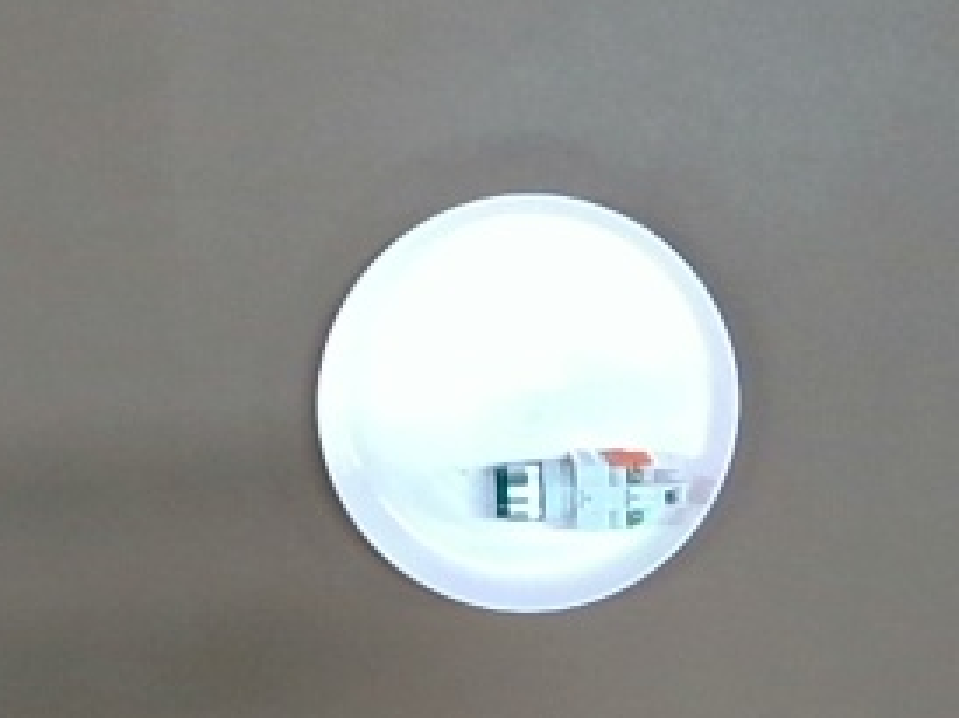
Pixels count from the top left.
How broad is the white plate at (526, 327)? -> 18.4 centimeters
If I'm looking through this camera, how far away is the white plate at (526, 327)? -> 60.2 centimeters
